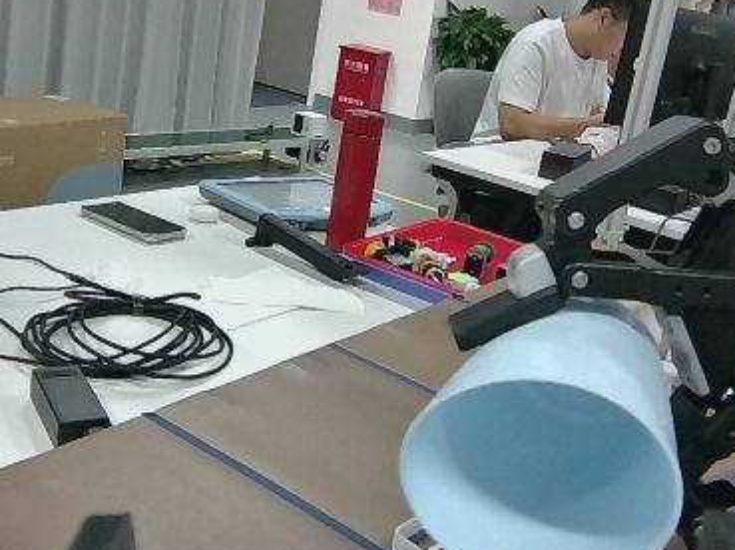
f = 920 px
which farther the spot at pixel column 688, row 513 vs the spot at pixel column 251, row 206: the spot at pixel column 251, row 206
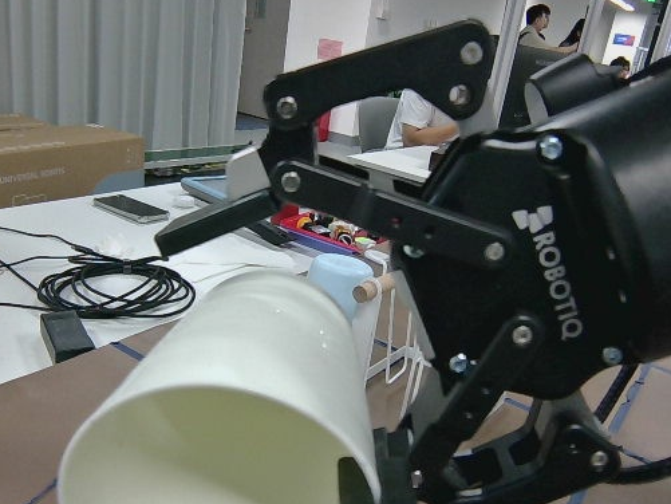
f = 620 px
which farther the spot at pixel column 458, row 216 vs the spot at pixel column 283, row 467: the spot at pixel column 283, row 467
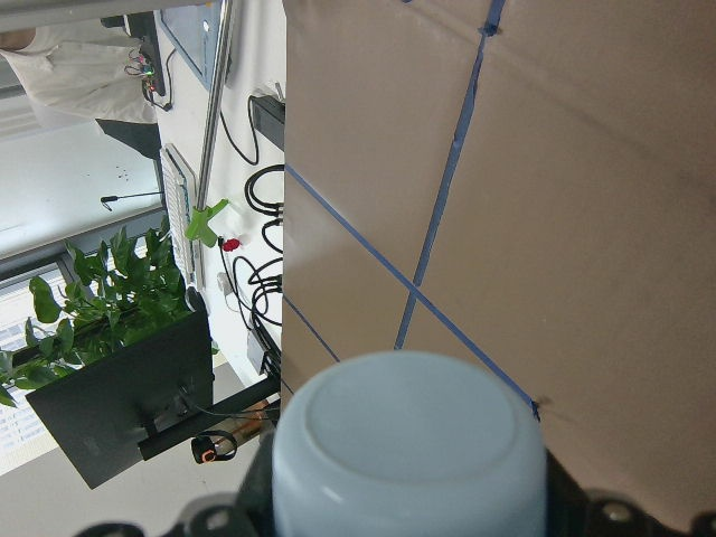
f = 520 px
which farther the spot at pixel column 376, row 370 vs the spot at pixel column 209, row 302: the spot at pixel column 209, row 302
